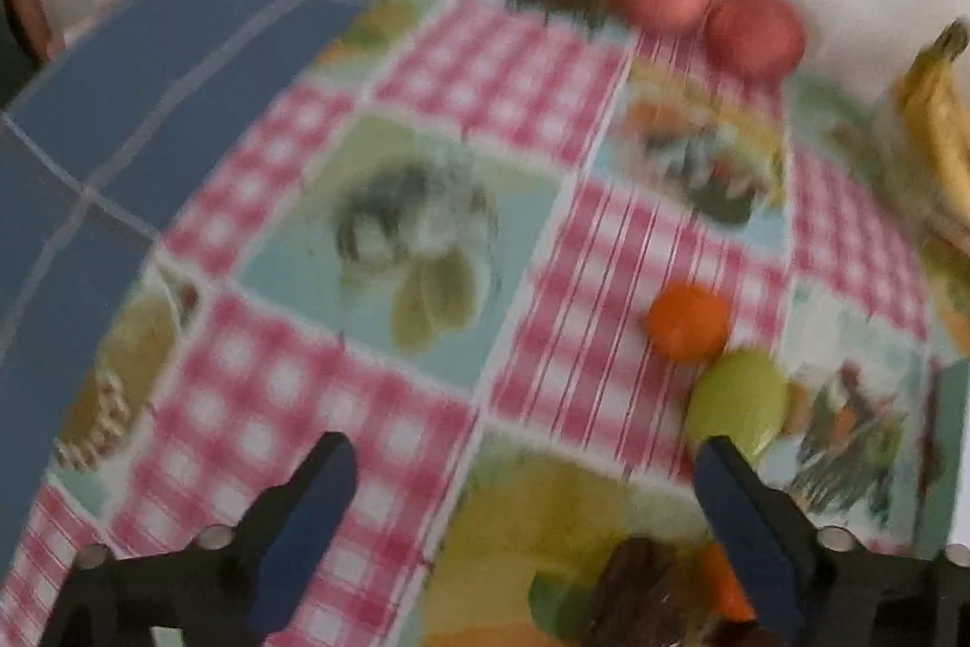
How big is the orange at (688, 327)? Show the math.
True span ~ 3.2 cm
Opposite edges: (688, 283), (688, 362)
Span in the image = 362 - 283 = 79 px
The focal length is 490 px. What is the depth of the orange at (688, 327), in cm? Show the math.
Distance = focal length * true span / span in the image = 490 * 3.2 / 79 = 19.8 cm
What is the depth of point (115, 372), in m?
0.159
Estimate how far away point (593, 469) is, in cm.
18.2
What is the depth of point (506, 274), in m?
0.211
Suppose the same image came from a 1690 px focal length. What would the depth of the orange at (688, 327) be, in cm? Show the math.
Distance = focal length * true span / span in the image = 1690 * 3.2 / 79 = 68.5 cm
